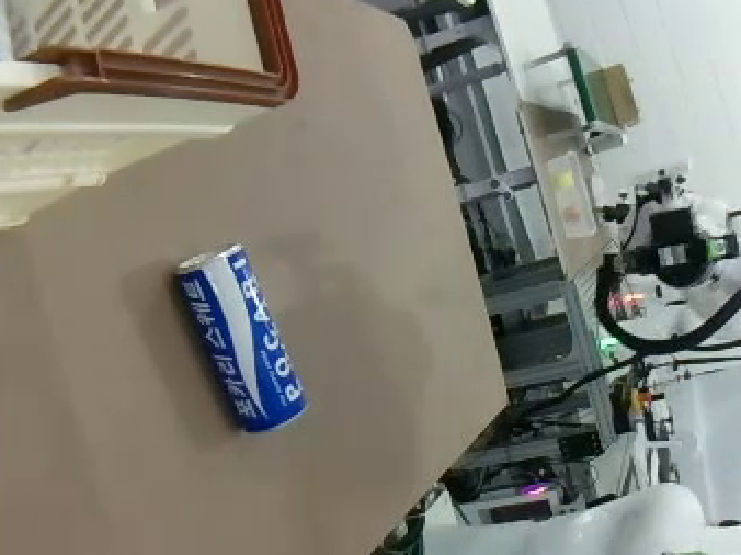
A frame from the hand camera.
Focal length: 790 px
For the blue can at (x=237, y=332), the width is 5.2 cm.
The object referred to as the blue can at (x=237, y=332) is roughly 13.5 cm long.
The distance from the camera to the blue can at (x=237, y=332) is 54.5 cm.
